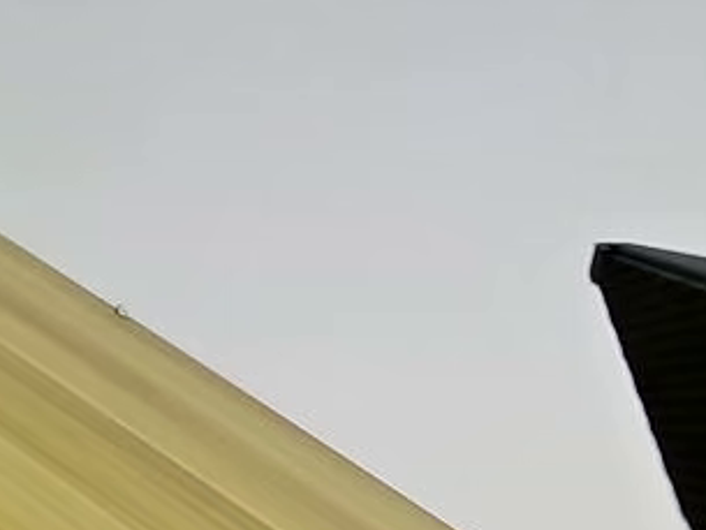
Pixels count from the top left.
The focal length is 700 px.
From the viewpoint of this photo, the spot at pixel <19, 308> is 25.3 inches away.
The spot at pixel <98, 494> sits 18.4 inches from the camera.
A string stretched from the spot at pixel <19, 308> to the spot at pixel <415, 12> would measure 19.2 inches.
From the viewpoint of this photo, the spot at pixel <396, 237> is 28.9 inches away.
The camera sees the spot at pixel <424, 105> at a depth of 28.2 inches.
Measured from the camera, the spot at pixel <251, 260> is 29.7 inches away.
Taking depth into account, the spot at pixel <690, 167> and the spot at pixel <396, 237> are 11.0 inches apart.
